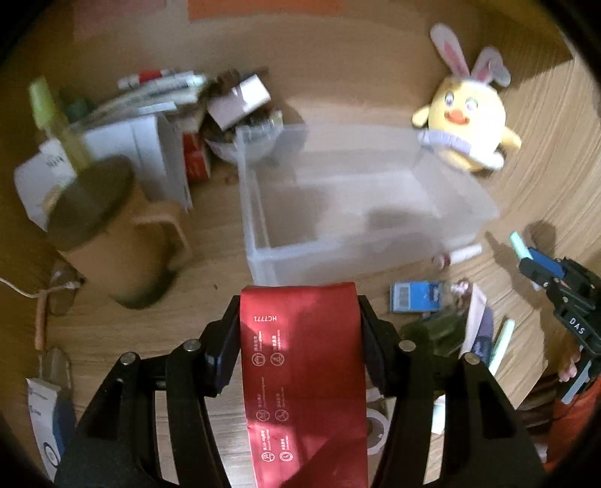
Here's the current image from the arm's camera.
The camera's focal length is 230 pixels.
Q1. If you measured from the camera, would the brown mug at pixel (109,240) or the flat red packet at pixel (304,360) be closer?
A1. the flat red packet

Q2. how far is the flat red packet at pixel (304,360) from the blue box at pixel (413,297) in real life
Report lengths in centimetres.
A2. 14.5 centimetres

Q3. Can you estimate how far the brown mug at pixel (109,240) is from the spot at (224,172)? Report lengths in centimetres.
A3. 20.5 centimetres

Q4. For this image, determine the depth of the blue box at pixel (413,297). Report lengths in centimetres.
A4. 18.8 centimetres

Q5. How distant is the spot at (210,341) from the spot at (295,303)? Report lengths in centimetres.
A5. 3.9 centimetres

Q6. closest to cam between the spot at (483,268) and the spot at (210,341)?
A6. the spot at (210,341)

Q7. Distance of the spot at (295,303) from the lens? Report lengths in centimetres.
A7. 9.6 centimetres

